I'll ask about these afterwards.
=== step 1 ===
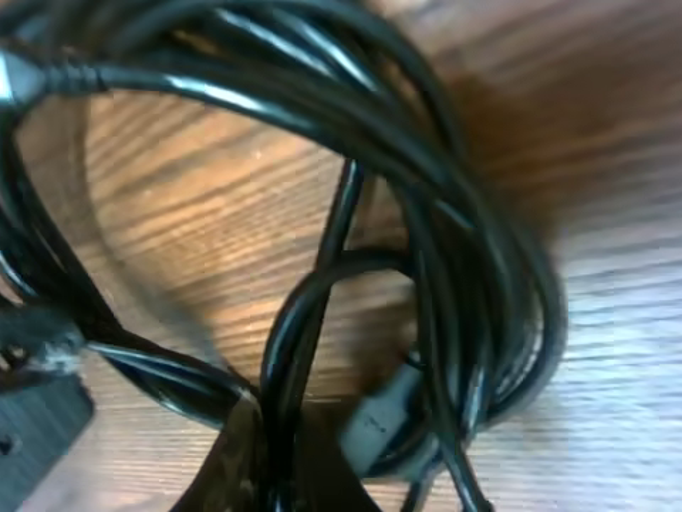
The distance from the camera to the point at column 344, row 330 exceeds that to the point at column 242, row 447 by 5.8 centimeters.
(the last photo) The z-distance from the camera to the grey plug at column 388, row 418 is 11.3 centimeters.
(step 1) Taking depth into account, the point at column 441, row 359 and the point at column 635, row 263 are 4.1 centimeters apart.
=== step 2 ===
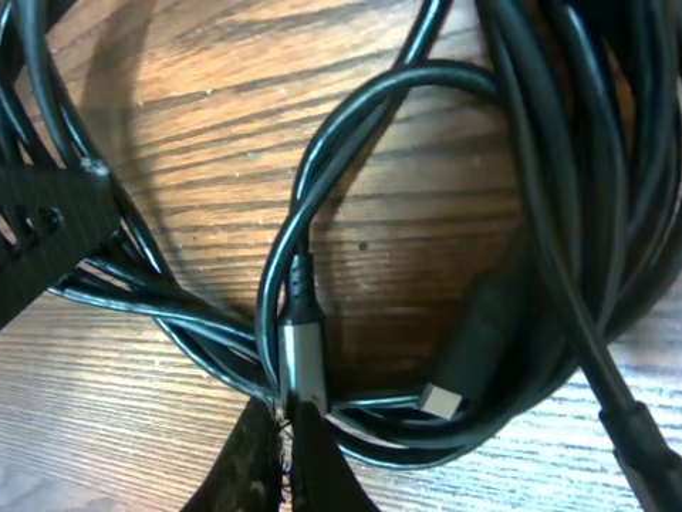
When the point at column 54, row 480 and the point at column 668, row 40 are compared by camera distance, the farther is the point at column 54, row 480.
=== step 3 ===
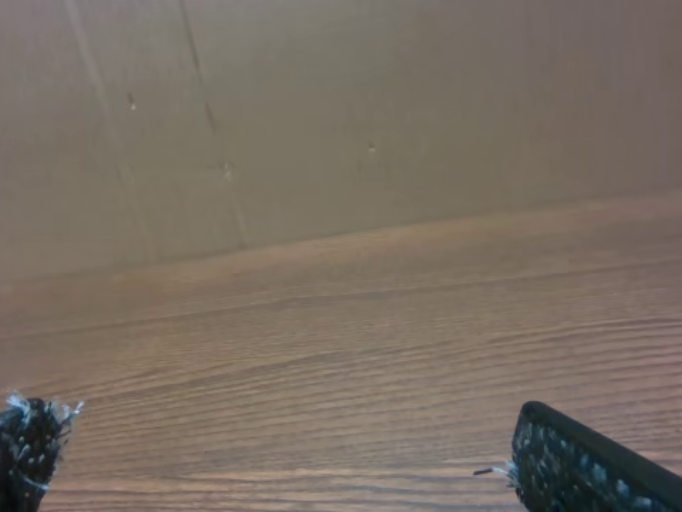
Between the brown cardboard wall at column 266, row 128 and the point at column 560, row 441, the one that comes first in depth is the point at column 560, row 441.
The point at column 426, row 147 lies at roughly 58.7 centimeters from the camera.
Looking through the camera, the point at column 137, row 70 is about 54.8 centimeters away.
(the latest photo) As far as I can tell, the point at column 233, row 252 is 64.9 centimeters from the camera.
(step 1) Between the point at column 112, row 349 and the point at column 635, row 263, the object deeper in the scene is the point at column 112, row 349.
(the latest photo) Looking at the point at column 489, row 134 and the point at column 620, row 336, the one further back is the point at column 489, row 134.
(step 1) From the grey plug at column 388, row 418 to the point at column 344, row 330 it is 2.5 centimeters.
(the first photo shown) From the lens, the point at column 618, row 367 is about 10.4 centimeters away.
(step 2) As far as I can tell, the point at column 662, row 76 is 7.3 centimeters from the camera.
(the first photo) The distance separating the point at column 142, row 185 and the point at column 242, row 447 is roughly 9.2 centimeters.
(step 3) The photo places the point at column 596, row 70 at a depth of 54.7 centimeters.
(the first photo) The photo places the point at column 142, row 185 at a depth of 13.1 centimeters.
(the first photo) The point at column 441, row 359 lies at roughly 10.3 centimeters from the camera.
